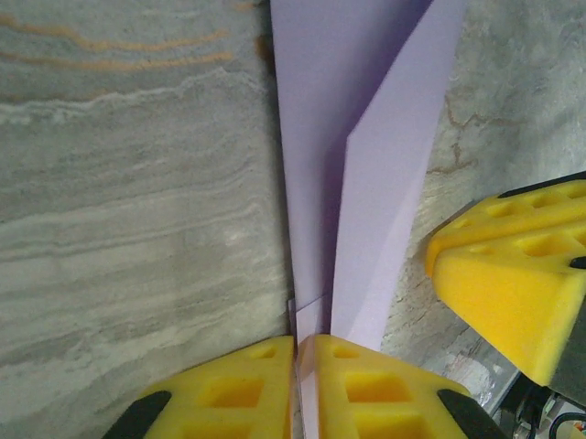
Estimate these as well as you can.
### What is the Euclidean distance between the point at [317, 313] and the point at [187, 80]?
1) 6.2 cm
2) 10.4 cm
1

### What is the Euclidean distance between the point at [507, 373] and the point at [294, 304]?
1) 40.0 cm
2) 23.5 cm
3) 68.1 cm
2

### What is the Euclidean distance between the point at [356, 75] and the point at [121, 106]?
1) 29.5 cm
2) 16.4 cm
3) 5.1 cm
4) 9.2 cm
3

